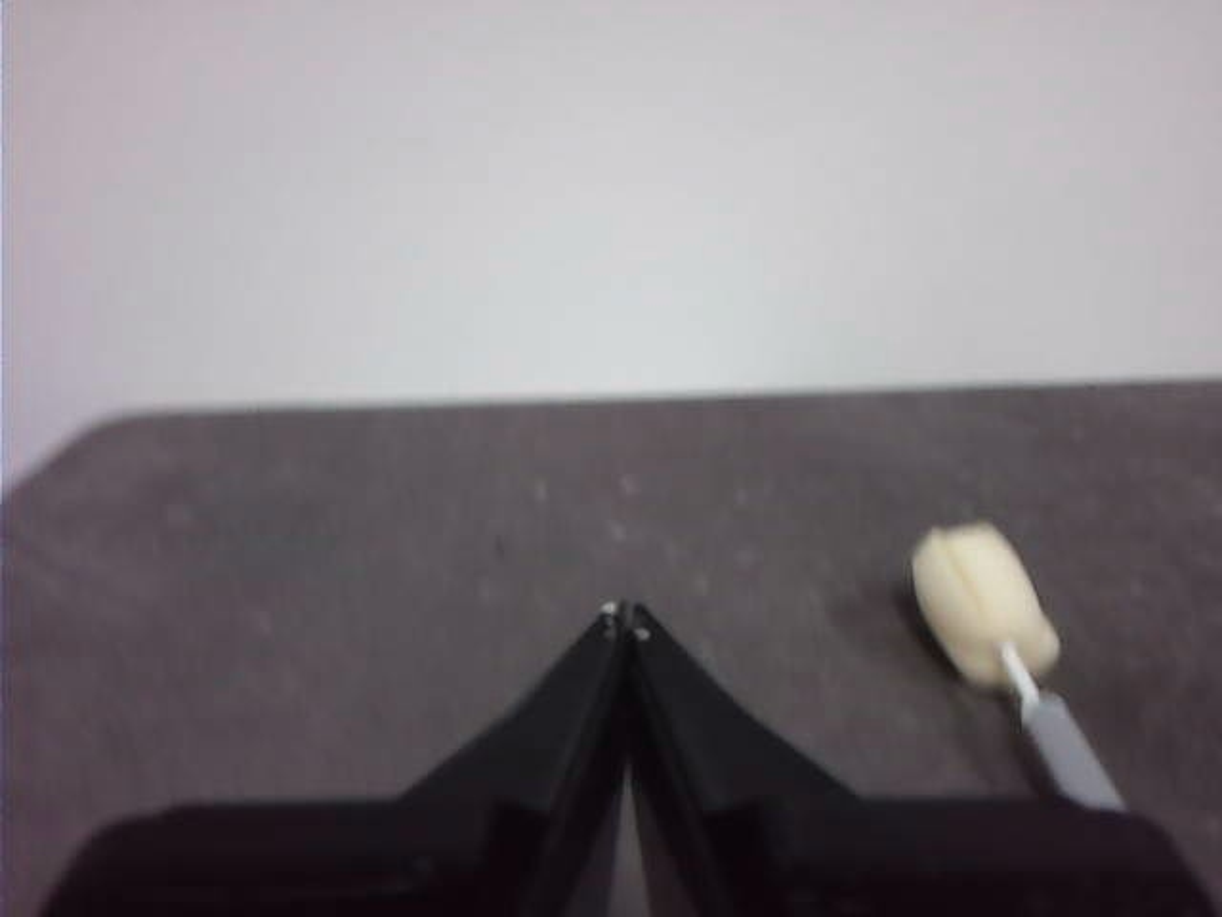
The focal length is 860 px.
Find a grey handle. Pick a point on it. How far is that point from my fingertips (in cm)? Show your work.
Where the fingertips would meet: at (625, 635), depth: about 13.3 cm
Grey handle: at (1072, 763), depth: about 34.3 cm
Ahead = object depth - fingertip depth = 34.3 - 13.3 = 21.0 cm
Right of the fingertips: about 17.6 cm
Down from the fingertips: about 9.3 cm
Total distance = sqrt(ahead^2 + right^2 + down^2) = sqrt(21.0^2 + 17.6^2 + 9.3^2) = 28.9 cm
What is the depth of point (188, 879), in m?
0.052
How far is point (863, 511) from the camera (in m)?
0.602
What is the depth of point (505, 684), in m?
0.420
